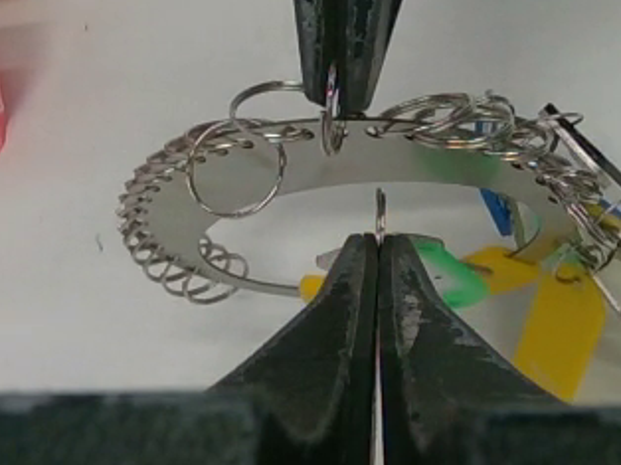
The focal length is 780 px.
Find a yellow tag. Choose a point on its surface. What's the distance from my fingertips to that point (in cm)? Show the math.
Where the fingertips would meet: pixel (379, 250), depth ≈ 14.9 cm
Yellow tag: pixel (566, 311), depth ≈ 21.3 cm
Ahead = object depth − fingertip depth = 21.3 − 14.9 = 6.4 cm
Right of the fingertips ≈ 5.1 cm
Down from the fingertips ≈ 2.5 cm
Total distance = √(ahead² + right² + down²) = √(6.4² + 5.1² + 2.5²) = 8.6 cm
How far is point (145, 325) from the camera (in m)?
0.29
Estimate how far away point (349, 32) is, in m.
0.14
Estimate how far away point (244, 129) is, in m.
0.17
